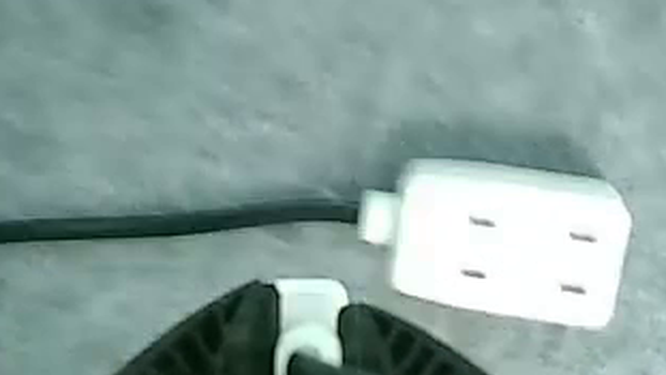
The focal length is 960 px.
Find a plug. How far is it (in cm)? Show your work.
Position in the image: (491, 238)
Opposite edges: (360, 220), (625, 258)
Span in pixels = √((625 - 360)² + (258 - 220)²) = 268 px
True span ≈ 6.1 cm
Depth = focal length × true span / span in pixels = 960 × 6.1 / 268 = 21.9 cm
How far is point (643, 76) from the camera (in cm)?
22.2
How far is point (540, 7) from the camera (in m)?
0.220
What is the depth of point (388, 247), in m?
0.228
